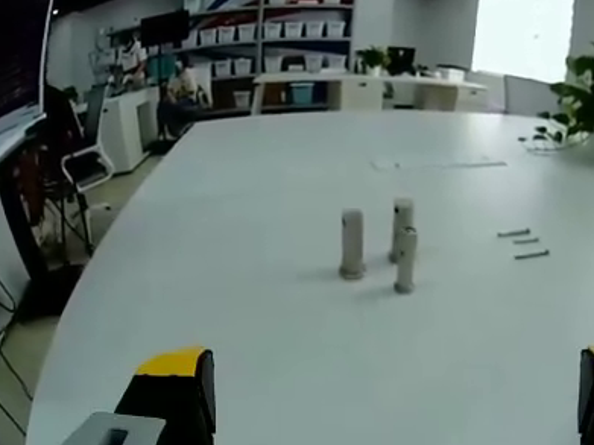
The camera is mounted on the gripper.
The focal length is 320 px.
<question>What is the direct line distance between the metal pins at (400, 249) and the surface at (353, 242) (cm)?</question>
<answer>About 4.4 cm, straight-line.</answer>
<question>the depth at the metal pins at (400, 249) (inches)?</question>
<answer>10.1 in from the camera.</answer>
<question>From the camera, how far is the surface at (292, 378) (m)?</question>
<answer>Somewhere near 0.210 m.</answer>
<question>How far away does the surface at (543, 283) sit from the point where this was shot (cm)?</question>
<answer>The surface at (543, 283) sits about 24.9 cm away.</answer>
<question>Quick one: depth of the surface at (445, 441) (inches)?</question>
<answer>The surface at (445, 441) sits about 5.8 in away.</answer>
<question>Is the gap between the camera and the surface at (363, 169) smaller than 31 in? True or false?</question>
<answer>true</answer>
